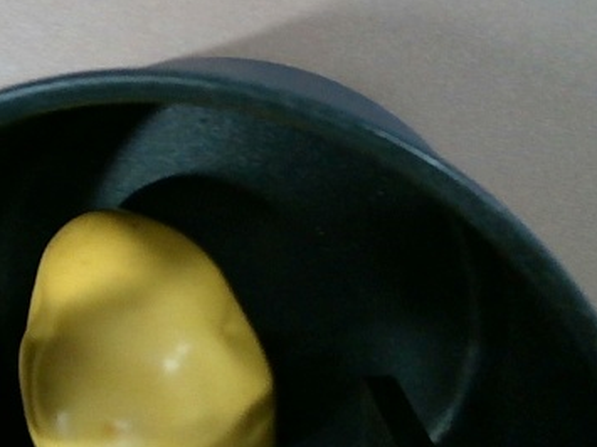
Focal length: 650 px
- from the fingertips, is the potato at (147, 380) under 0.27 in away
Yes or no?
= no
